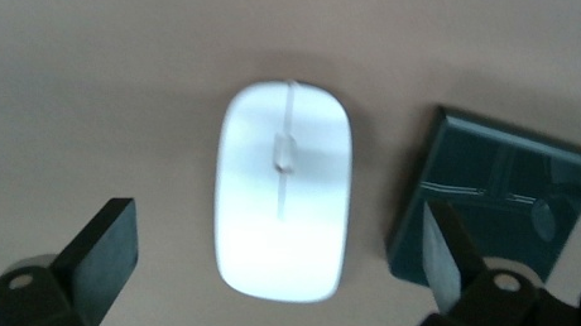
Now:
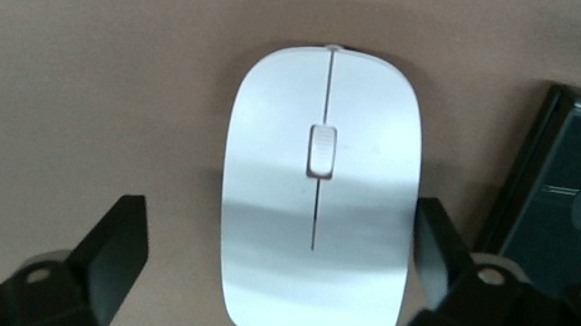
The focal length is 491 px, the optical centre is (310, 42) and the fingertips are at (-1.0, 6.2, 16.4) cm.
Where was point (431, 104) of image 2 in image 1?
[358, 120]
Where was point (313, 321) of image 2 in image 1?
[280, 268]
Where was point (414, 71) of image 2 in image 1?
[347, 98]
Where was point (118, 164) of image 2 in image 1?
[119, 157]
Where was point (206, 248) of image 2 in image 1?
[200, 224]
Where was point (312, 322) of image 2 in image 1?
[279, 269]
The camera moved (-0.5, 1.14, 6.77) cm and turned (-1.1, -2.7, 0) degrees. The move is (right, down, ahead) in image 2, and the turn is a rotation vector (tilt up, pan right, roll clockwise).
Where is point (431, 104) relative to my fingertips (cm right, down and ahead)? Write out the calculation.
Same point in image 1: (358, 120)
Lens distortion: small
Corrected for the turn = (358, 120) rotated by (1.1, 2.7, 0) degrees = (381, 111)
Disparity in x = 381 - 431 = -50 px
Pixels from centre = 381 - 310 = 71 px
Depth = (focal length * move right - pixels from centre * move ahead) / disparity = (491 * (-0.5) - 71 * 6.77) / (-50) = (-245.5 - 480.67) / (-50) = -726.17 / (-50) = 14.5 cm
Right of the camera = (x - centre x) * depth / focal length = (431 - 310) * 14.5 / 491 = 3.6 cm
Down from the camera = (y - centre y) * depth / focal length = (104 - 42) * 14.5 / 491 = 1.8 cm
Offset = (right, down, depth) - fingertips = (3.6, 1.8, 14.5) - (-1.0, 6.2, 16.4) = (4.6, -4.4, -1.9) cm
Between the fingers? no
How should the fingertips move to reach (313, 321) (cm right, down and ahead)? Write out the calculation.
Same point in image 1: (280, 268)
Lens distortion: small
Corrected for the turn = (280, 268) rotated by (1.1, 2.7, 0) degrees = (303, 256)
Disparity in y = 256 - 321 = -65 px
Pixels from centre = 256 - 42 = 214 px
Depth = (focal length * move down - pixels from centre * move ahead) / disparity = (491 * 1.14 - 214 * 6.77) / (-65) = (559.74 - 1448.78) / (-65) = -889.04 / (-65) = 13.7 cm
Right of the camera = (x - centre x) * depth / focal length = (313 - 310) * 13.7 / 491 = 0.1 cm
Down from the camera = (y - centre y) * depth / focal length = (321 - 42) * 13.7 / 491 = 7.8 cm
Offset = (right, down, depth) - fingertips = (0.1, 7.8, 13.7) - (-1.0, 6.2, 16.4) = (1.1, 1.6, -2.7) cm
Between the fingers? maybe
